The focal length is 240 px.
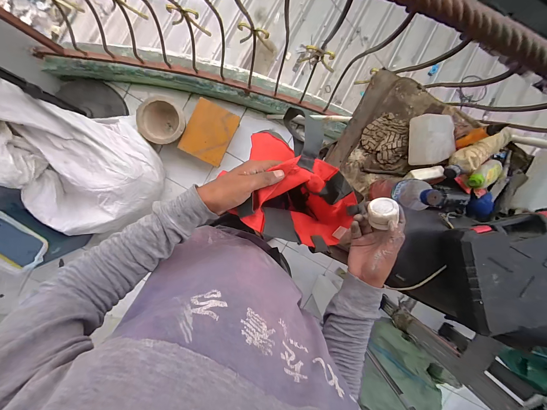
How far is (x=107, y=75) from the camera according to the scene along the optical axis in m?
1.195

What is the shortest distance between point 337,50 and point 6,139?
2.613 metres

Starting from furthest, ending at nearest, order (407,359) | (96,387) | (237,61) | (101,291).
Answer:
(237,61)
(407,359)
(101,291)
(96,387)

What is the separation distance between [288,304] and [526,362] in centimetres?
157.4

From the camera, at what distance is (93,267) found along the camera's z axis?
28.6cm

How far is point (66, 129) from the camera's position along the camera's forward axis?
1.034m

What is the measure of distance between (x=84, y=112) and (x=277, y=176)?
1349mm

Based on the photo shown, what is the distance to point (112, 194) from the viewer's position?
1.069 metres

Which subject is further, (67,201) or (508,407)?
(67,201)

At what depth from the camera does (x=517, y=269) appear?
1.741 ft

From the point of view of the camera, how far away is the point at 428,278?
0.616 meters

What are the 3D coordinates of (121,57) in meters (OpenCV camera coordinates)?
(-0.724, -0.705, 1.131)

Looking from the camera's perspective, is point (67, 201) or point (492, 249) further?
point (67, 201)

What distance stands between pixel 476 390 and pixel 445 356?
13.9 cm

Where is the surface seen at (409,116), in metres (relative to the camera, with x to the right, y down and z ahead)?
(0.375, -0.243, 0.652)

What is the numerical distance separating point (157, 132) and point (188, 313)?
1.269 metres

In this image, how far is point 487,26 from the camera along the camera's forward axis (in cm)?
46.1

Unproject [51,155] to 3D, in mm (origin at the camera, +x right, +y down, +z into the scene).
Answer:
(-944, -210, 1006)

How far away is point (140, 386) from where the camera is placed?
0.139m

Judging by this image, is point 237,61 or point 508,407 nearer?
point 508,407

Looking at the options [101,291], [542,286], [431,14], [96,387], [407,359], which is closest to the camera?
[96,387]

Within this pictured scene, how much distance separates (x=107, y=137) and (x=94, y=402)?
4.107 ft

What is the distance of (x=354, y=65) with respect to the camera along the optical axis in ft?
7.942
